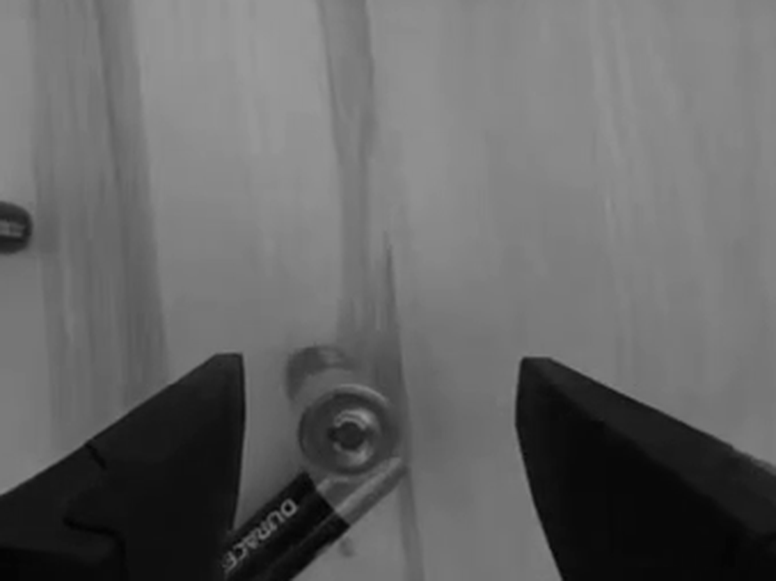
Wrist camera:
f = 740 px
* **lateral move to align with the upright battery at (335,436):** 0.008 metres to the left
